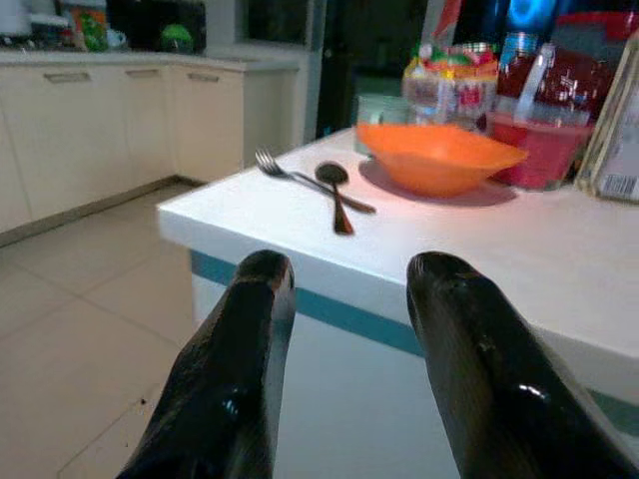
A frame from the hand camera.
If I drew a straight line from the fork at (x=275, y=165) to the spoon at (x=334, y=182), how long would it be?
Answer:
3.2 inches.
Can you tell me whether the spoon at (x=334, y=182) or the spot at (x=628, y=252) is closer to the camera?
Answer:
The spot at (x=628, y=252).
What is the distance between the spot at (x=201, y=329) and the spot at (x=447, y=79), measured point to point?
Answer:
25.8 inches.
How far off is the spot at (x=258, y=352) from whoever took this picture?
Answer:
2.4 inches.
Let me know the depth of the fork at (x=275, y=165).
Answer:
19.9 inches.
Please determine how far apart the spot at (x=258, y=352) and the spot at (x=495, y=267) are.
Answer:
12.1 inches.
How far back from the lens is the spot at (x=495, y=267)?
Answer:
12.9 inches.
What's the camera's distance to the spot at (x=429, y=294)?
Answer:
3.5 inches.
